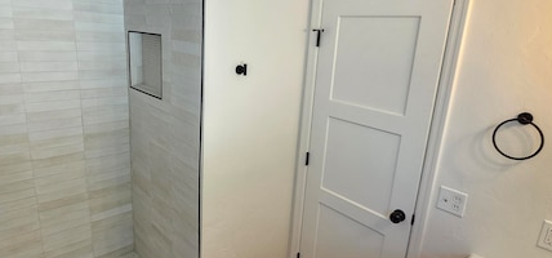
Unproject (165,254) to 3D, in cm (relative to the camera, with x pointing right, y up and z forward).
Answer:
(-72, -81, 218)

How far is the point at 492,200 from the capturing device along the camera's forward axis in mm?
1493

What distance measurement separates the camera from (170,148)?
192cm

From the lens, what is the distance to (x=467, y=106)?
1.49 metres

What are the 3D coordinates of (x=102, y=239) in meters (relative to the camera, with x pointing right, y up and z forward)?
(-1.27, -0.80, 2.43)

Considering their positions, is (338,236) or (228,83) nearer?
(228,83)

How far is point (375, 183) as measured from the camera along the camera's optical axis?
1.84 metres

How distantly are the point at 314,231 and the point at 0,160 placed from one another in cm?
191

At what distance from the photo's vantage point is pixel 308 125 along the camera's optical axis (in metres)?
2.10

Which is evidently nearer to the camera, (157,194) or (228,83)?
(228,83)

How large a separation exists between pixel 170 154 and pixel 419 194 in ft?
4.36

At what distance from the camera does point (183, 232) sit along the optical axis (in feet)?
6.37

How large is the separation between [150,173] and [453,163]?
1.73 metres

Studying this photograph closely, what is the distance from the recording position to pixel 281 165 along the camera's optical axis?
7.06 feet

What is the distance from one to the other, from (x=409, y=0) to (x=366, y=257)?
1.36 m

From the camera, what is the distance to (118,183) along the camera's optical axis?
239 centimetres

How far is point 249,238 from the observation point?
6.89 feet

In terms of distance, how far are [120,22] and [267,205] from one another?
1.50m

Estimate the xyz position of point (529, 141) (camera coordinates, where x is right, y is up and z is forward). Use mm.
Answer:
(965, -46, 1366)

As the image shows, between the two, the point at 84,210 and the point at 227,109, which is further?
the point at 84,210

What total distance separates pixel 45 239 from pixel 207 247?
45.7 inches
